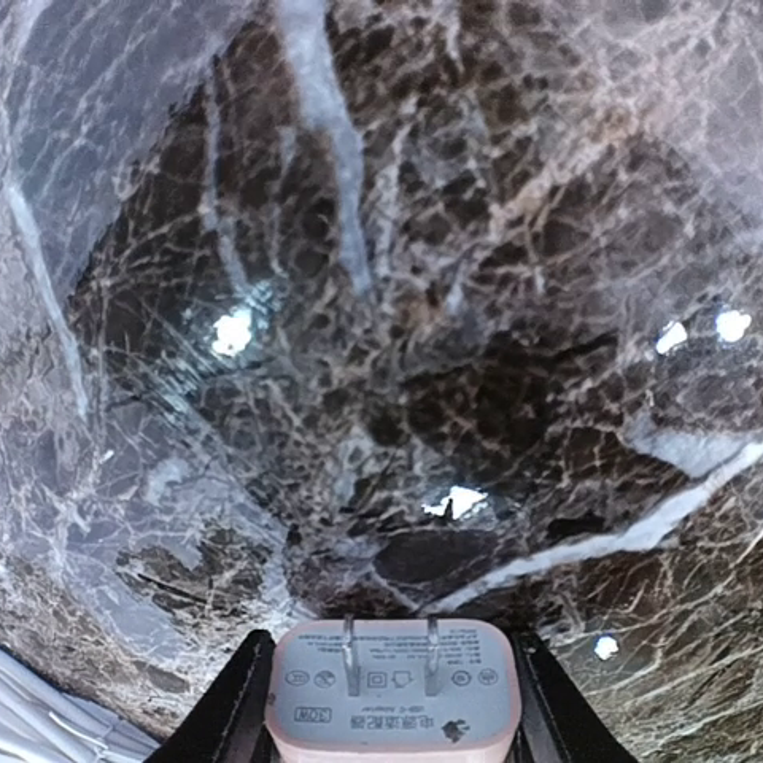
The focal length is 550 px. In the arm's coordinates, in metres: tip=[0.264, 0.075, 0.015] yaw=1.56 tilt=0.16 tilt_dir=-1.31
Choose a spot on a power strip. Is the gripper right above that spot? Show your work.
Power strip: pixel (364, 690)
Where the gripper would land: (400, 636)
Gap right in the picture ≈ -0.003 m
Gap up in the picture ≈ 0.011 m (measured in the arm's xy plane; from this camera angle, the point appears below the landing spot)
Picture right, in the arm's axes = (cos(yaw), sin(yaw)) = (cos(1.56), sin(1.56)) = (0.011, 1.000)
Picture up, in the arm's axes = (-sin(yaw), cos(yaw)) = (-1.000, 0.011)
Move = gap right · picture right + gap up · picture up = -0.003 · (0.011, 1.000) + 0.011 · (-1.000, 0.011) = (-0.011, -0.003) m
Target = tip + move = (0.264, 0.075) + (-0.011, -0.003) = (0.253, 0.072) m
Length of the move = √((-0.011)² + (-0.003)²) = 0.011 m
Lined up (within 0.02 m)? 0.011 < 0.02, so yes
